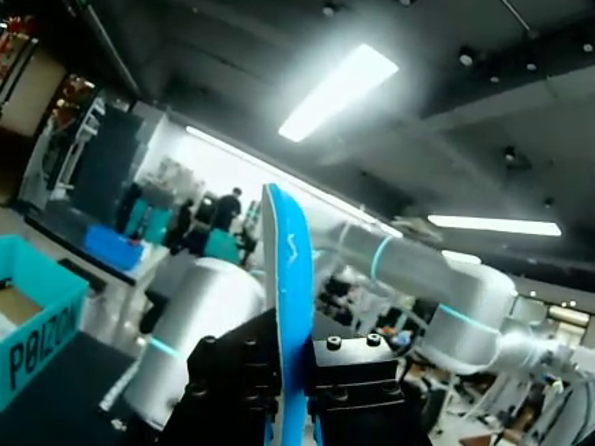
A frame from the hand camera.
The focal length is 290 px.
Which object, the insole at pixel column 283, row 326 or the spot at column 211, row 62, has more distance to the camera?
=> the spot at column 211, row 62
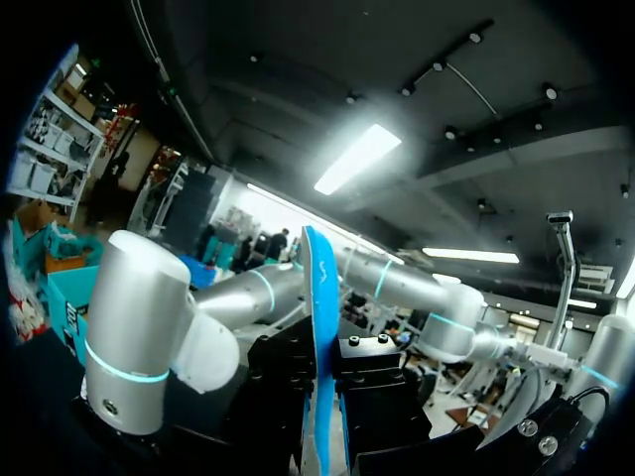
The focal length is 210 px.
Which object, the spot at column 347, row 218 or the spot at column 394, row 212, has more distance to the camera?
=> the spot at column 347, row 218
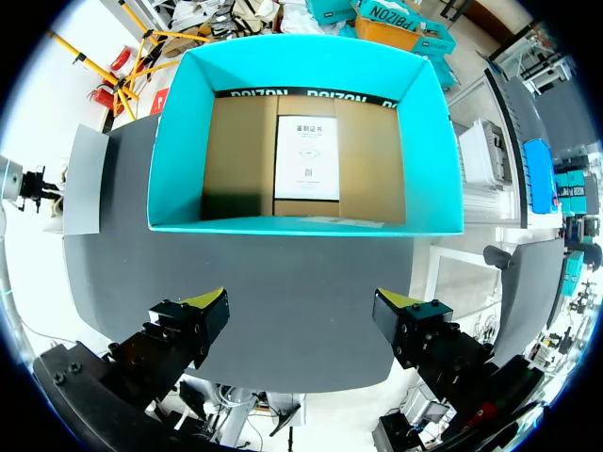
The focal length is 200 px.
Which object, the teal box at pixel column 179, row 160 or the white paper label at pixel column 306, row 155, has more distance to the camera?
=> the white paper label
